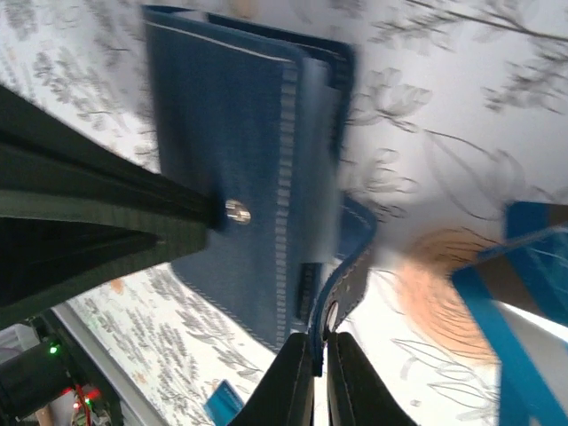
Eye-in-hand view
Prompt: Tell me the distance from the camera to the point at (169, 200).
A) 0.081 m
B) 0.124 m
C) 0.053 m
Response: B

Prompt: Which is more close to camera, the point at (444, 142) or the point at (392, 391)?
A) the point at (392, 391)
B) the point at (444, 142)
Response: B

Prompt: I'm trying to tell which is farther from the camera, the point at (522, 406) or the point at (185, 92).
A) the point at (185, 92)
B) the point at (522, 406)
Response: A

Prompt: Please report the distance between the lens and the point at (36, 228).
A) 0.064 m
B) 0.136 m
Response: B

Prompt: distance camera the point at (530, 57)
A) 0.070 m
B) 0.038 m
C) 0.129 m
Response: A

